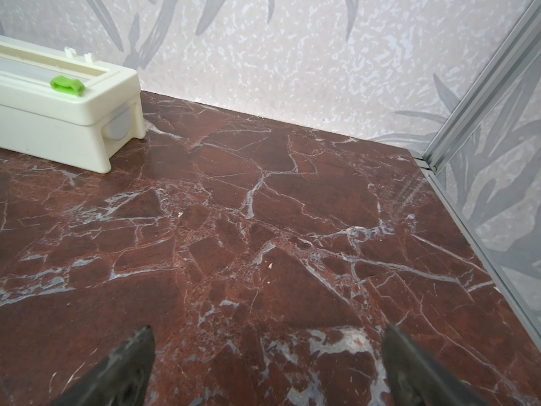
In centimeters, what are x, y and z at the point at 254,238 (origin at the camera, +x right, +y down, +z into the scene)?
(-1.7, 3.3, 22.9)

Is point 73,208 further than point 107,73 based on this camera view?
No

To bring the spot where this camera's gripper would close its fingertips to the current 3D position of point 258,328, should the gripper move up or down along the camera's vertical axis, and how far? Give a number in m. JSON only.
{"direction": "down", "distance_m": 0.038}

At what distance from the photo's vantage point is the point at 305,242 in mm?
239

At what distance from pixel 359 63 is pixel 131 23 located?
37.8cm

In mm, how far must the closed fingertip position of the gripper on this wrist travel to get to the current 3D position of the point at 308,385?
93

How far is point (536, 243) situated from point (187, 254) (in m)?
0.432

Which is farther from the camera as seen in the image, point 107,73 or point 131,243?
point 107,73

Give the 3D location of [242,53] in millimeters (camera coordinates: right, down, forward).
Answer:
(-48, -234, 385)

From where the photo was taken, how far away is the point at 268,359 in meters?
0.161

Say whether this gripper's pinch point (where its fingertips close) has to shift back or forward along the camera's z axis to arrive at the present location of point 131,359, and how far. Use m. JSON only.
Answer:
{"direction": "back", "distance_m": 0.017}

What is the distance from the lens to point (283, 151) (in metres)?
0.347

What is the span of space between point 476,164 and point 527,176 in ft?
0.263

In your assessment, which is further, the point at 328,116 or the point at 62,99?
the point at 328,116

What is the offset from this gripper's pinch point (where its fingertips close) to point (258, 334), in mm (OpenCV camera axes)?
(-8, 41, 76)

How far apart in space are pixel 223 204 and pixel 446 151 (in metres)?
0.446

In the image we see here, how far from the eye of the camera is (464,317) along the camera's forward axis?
0.217m

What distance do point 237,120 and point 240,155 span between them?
90 millimetres

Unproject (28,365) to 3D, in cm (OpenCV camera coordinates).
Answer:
(-14.6, 9.1, 13.3)

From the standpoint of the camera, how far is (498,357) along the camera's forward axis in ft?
0.646

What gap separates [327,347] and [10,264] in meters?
0.248

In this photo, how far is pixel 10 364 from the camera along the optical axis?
0.132 metres

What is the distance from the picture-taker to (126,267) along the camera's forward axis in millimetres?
185

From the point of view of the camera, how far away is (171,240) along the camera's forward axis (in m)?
0.209

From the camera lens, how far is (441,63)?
1.252 feet

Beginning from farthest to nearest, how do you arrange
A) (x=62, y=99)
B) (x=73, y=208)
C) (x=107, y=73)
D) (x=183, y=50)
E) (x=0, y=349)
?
(x=183, y=50) > (x=107, y=73) > (x=73, y=208) > (x=62, y=99) > (x=0, y=349)

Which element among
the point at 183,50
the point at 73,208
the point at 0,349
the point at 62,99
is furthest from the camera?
the point at 183,50
